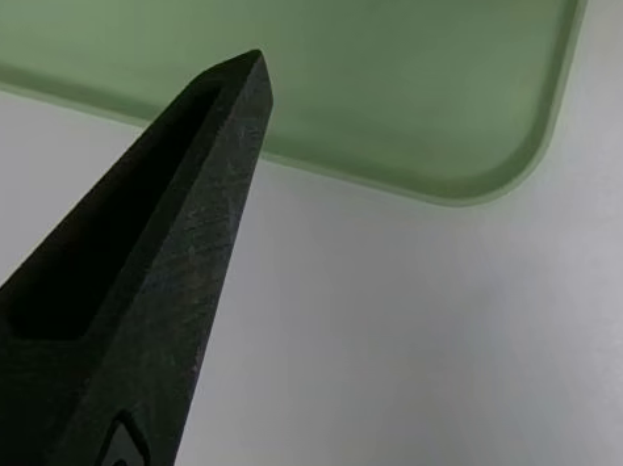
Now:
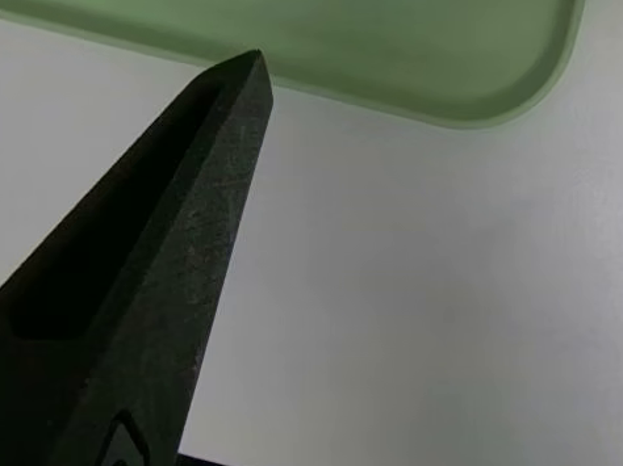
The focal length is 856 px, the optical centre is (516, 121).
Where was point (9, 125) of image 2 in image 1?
[36, 196]
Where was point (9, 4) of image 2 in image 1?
[43, 87]
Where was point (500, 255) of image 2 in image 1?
[483, 321]
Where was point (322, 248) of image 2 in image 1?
[320, 314]
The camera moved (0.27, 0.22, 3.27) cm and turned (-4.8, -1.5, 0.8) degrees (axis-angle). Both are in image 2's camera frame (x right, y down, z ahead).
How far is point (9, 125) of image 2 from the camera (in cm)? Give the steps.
Match in image 1: (36, 196)
Lens distortion: small
Without the rotation = (36, 196) rotated by (4.8, 1.5, -0.8) degrees = (67, 130)
Disparity in x = 67 - 9 = 58 px
Pixels from centre = 67 - 516 = -449 px
Depth = (focal length * move right - pixels from centre * move ahead) / disparity = (856 * 0.27 - (-449) * 3.27) / 58 = (231.12 - (-1468.23)) / 58 = 1699.35 / 58 = 29.3 cm
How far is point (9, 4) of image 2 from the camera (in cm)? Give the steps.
Match in image 1: (43, 87)
Lens distortion: small
Without the rotation = (43, 87) rotated by (4.8, 1.5, -0.8) degrees = (68, 22)
Disparity in x = 68 - 9 = 59 px
Pixels from centre = 68 - 516 = -448 px
Depth = (focal length * move right - pixels from centre * move ahead) / disparity = (856 * 0.27 - (-448) * 3.27) / 59 = (231.12 - (-1464.96)) / 59 = 1696.08 / 59 = 28.7 cm
